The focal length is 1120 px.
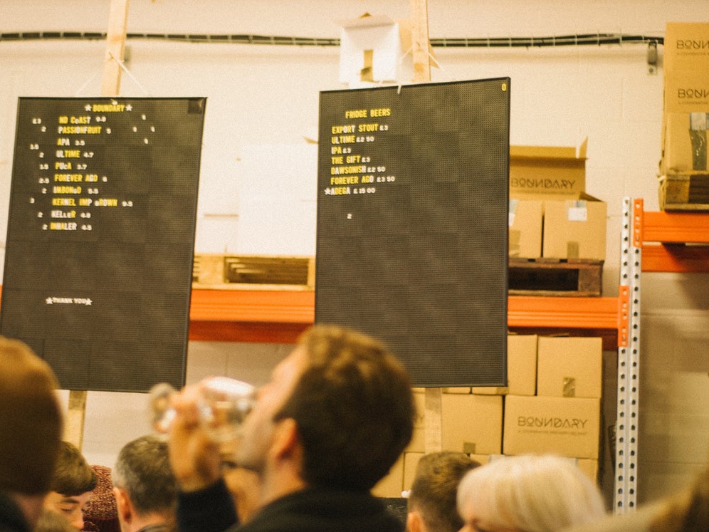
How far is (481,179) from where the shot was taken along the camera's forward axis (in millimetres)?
4257

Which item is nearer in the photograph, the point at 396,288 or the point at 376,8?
the point at 396,288

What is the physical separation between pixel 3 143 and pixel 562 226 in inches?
124

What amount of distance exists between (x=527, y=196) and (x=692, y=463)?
1.63m

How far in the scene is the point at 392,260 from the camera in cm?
426

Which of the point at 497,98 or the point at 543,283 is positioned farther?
the point at 543,283

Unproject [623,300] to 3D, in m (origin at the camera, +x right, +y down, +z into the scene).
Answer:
(1.12, 0.14, 4.85)

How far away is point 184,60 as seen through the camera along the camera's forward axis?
20.5 feet

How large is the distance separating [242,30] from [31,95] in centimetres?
126

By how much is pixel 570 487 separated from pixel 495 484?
144mm

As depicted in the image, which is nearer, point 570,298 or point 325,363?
point 325,363

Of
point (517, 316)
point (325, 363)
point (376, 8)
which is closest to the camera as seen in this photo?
point (325, 363)

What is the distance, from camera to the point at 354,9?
20.5 ft

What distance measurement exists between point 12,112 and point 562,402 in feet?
11.3

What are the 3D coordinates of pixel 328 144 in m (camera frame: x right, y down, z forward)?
(-0.11, -0.48, 4.47)

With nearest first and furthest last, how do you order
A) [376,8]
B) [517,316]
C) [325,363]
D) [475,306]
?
[325,363] < [475,306] < [517,316] < [376,8]

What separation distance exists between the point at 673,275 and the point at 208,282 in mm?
2425

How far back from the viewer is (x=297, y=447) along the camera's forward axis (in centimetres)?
173

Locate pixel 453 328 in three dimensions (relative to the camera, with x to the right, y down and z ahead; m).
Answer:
(0.36, 0.23, 4.15)

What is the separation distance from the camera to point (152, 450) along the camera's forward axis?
2.77 m

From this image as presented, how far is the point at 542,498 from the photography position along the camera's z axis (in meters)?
2.18

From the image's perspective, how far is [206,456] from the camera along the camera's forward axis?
1.93 meters

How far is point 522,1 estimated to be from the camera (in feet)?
20.4
